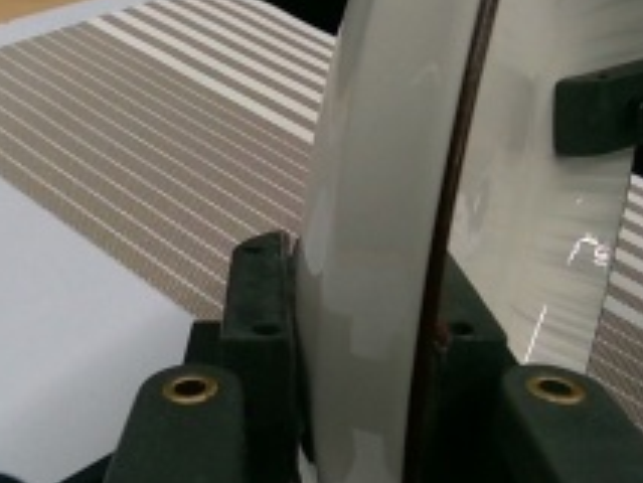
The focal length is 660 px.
(1) Which one is more distant from the lens: the spot at pixel (25, 125) or the spot at pixel (369, 194)?
Solution: My answer is the spot at pixel (25, 125).
(2) How much distance separates the camera from the spot at pixel (439, 396)?
Solution: Estimated at 0.078 metres.
(3) I'm wondering how far the spot at pixel (439, 396) is from the spot at pixel (403, 7).
Solution: Somewhere around 0.044 metres.
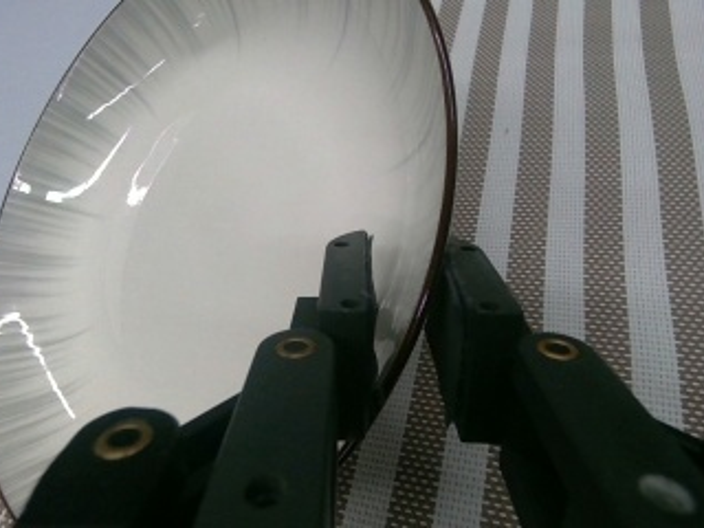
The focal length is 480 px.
(4) Which one is more distant from the lens: the spot at pixel (502, 227) or the spot at pixel (348, 425)?
Solution: My answer is the spot at pixel (502, 227).
(5) How much distance separates the camera from the spot at pixel (496, 295)?
Solution: Estimated at 0.077 metres.
(6) I'm wondering how far the spot at pixel (496, 295) is from the spot at pixel (502, 227).
Solution: Somewhere around 0.088 metres.
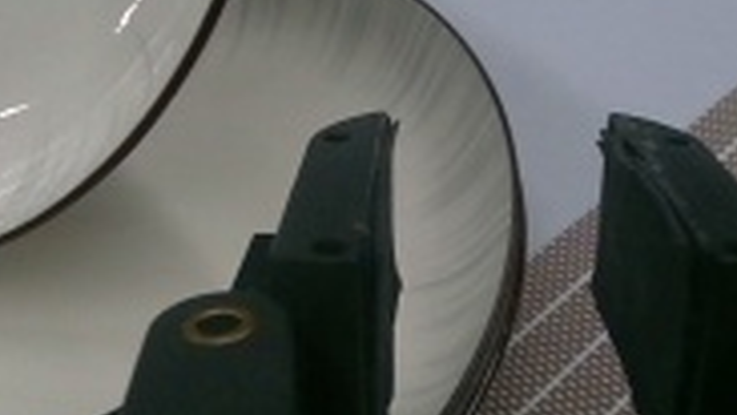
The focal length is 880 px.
(7) Which one is more distant from the lens: the spot at pixel (501, 384) or the spot at pixel (485, 376)?
Solution: My answer is the spot at pixel (501, 384).
(8) How much distance separates the camera from the spot at pixel (594, 54)?
Solution: Estimated at 0.245 metres.
(9) I'm wondering how far the spot at pixel (694, 384) is from the spot at pixel (594, 54).
Solution: Somewhere around 0.183 metres.
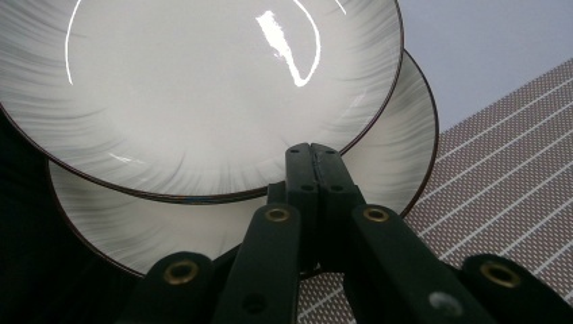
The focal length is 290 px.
(10) Which one is more distant from the lens: the spot at pixel (314, 224) or the spot at pixel (508, 95)?
Solution: My answer is the spot at pixel (508, 95).
(11) How much distance separates the camera from the spot at pixel (22, 288)?
Solution: Estimated at 0.175 metres.
(12) I'm wondering how far the spot at pixel (322, 224) is from the spot at pixel (550, 14).
Solution: Somewhere around 0.285 metres.
